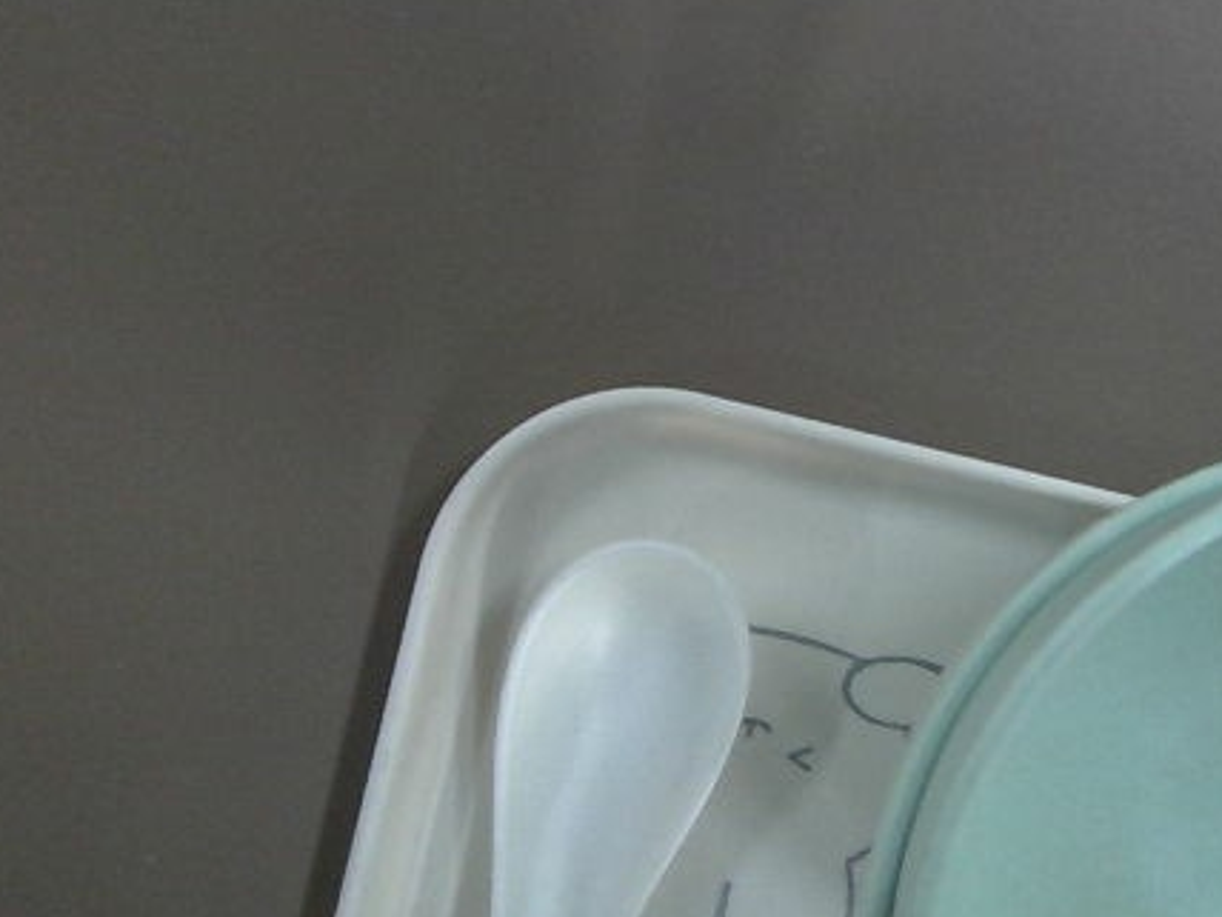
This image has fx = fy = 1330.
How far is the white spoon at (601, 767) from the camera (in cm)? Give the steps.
True size ≈ 3.4 cm
Opposite edges: (495, 754), (716, 782)
Size in the image = √((716 - 495)² + (782 - 754)²) = 223 px
Distance = focal length × true size / size in the image = 1330 × 3.4 / 223 = 20.3 cm
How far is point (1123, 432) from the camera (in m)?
0.23
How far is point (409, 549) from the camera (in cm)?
21.2
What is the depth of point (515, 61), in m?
0.21
